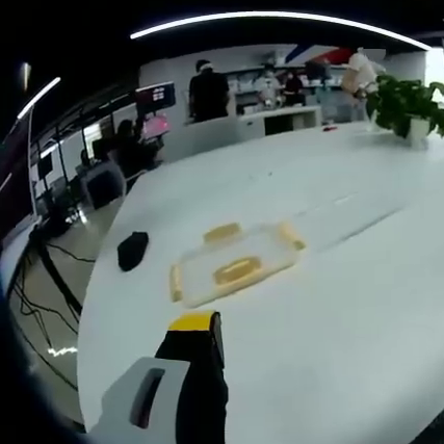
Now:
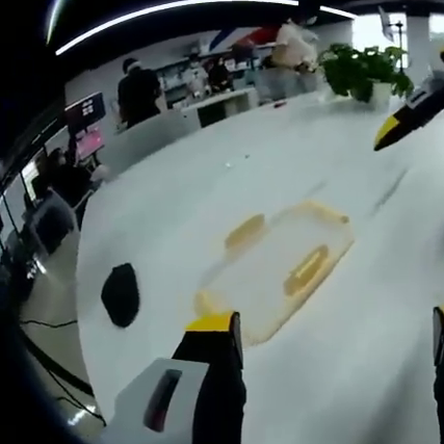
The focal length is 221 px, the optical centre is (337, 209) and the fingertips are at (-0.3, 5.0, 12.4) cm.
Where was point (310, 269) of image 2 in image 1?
[237, 271]
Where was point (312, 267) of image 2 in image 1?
[239, 270]
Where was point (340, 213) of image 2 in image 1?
[297, 238]
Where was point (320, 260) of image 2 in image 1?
[250, 267]
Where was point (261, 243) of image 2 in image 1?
[233, 246]
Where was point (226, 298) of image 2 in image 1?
[188, 275]
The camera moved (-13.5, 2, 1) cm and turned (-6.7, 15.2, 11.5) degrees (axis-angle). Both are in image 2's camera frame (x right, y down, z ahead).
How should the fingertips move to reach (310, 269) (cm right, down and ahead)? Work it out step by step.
Same point in image 1: (237, 271)
Lens distortion: too large to triangulate
Depth ≈ 19.2 cm
Right of the camera ≈ -2.4 cm
Down from the camera ≈ 5.4 cm
Offset = (right, down, depth) - fingertips = (-2.4, 5.4, 19.2) - (-0.3, 5.0, 12.4) = (-2.1, 0.4, 6.8) cm
Would the fingertips close on that exact spot? no
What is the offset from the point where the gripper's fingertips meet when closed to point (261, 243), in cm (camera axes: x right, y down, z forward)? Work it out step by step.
Same point in image 1: (233, 246)
Lens distortion: too large to triangulate
Depth ≈ 25.6 cm
Right of the camera ≈ -9.3 cm
Down from the camera ≈ 4.2 cm
Offset = (right, down, depth) - fingertips = (-9.3, 4.2, 25.6) - (-0.3, 5.0, 12.4) = (-9.0, -0.8, 13.2) cm
Would the fingertips close on that exact spot? no
